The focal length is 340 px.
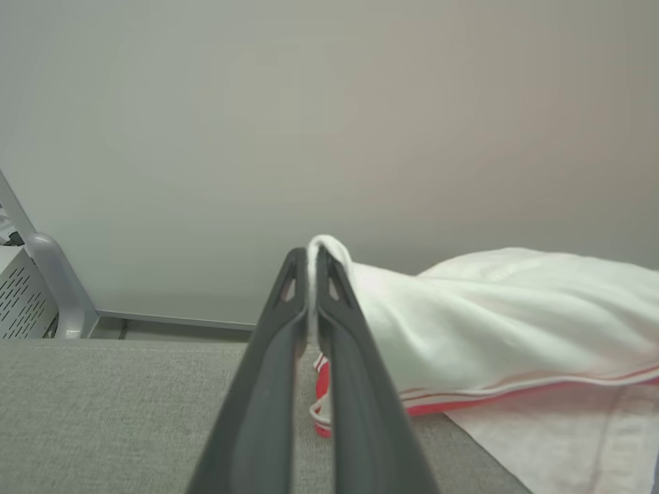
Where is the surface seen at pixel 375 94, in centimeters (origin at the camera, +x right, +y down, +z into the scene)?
(3.9, -13.1, 28.5)

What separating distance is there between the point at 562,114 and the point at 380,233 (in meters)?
0.198

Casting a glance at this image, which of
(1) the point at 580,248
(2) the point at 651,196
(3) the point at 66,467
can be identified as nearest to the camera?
(3) the point at 66,467

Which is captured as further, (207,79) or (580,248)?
(580,248)

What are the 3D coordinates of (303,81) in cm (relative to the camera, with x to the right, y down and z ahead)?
(-2.2, -14.1, 27.8)

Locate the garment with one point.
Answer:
[511, 322]

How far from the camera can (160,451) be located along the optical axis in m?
0.158

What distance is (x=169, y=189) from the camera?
351 mm

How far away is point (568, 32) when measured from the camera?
255 mm

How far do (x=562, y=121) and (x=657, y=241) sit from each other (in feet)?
0.733

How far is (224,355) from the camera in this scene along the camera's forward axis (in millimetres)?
229

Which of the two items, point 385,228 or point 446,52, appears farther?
point 385,228

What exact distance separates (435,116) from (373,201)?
0.334ft

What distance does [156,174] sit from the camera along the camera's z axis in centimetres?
33.9

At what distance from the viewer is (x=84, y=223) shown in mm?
386

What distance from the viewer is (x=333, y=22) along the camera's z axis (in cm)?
24.8

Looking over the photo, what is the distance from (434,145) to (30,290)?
0.662m

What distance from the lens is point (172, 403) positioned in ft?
0.595
